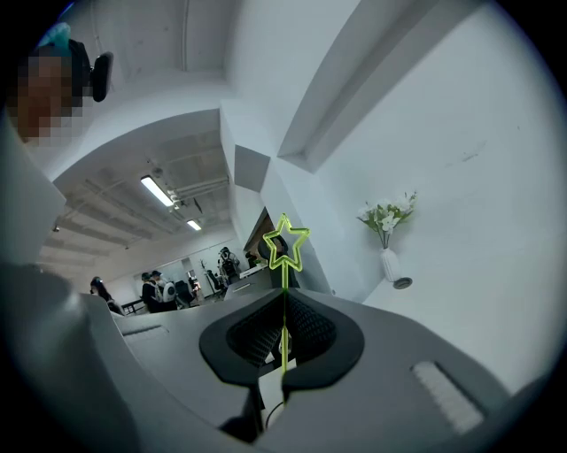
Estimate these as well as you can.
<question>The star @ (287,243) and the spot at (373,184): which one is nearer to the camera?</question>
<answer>spot at (373,184)</answer>
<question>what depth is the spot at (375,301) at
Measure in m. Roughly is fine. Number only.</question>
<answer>0.35</answer>
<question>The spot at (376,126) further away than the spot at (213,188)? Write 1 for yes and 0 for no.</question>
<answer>0</answer>
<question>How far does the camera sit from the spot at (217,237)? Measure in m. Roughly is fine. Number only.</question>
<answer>4.40</answer>
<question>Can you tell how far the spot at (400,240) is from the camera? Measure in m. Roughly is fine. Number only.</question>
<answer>0.39</answer>
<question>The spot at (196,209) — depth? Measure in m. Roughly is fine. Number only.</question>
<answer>3.27</answer>
